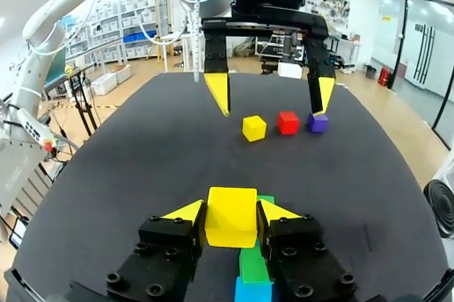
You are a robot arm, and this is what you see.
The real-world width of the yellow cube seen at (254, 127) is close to 41 millimeters.
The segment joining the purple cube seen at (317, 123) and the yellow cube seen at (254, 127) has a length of 130 millimeters.
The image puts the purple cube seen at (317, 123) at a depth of 338 millimeters.
